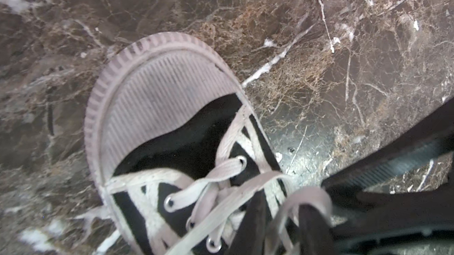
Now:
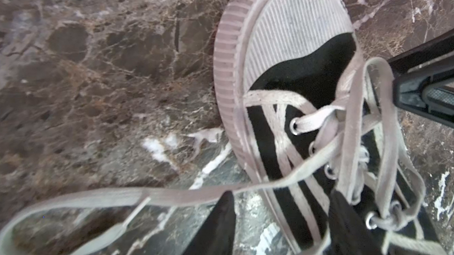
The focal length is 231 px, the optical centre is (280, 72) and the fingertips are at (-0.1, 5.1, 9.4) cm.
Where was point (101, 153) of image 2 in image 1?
out of view
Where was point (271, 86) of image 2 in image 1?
[141, 166]
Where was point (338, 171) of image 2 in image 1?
[218, 245]
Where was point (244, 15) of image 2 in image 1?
[97, 103]
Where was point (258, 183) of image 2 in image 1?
out of view
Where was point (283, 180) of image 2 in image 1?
out of view
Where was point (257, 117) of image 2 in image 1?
[124, 203]
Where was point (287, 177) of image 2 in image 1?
out of view
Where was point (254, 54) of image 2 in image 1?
[112, 141]
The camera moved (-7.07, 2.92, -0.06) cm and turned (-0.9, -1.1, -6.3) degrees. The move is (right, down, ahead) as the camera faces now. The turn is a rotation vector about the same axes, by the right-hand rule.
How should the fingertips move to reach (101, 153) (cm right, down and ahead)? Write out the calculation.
Same point in image 1: out of view, so can't triangulate
Depth by eye ≈ 12.3 cm
Right of the camera ≈ -9.5 cm
Down from the camera ≈ 4.0 cm
From the fingertips = (right, down, depth) - fingertips = (-9.5, 4.0, 12.3) - (-0.1, 5.1, 9.4) = (-9.4, -1.1, 2.9) cm
Between the fingers? no
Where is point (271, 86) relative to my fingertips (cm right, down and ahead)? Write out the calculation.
Same point in image 1: (141, 166)
Lens distortion: small
Without the rotation = (141, 166) rotated by (0.9, 1.1, 6.3) degrees = (139, 145)
Shift in x = 139 - 271 = -132 px
Pixels from centre = 139 - 280 = -141 px
Depth = (focal length · move right - pixels from centre · move ahead) / shift = (231 · (-7.07) - (-141) · (-0.06)) / (-132) = (-1633.17 - 8.46) / (-132) = -1641.63 / (-132) = 12.4 cm
Right of the camera = (x - centre x) · depth / focal length = (271 - 280) · 12.4 / 231 = -0.5 cm
Down from the camera = (y - centre y) · depth / focal length = (86 - 72) · 12.4 / 231 = 0.8 cm
From the fingertips = (right, down, depth) - fingertips = (-0.5, 0.8, 12.4) - (-0.1, 5.1, 9.4) = (-0.4, -4.3, 3.0) cm
Between the fingers? no
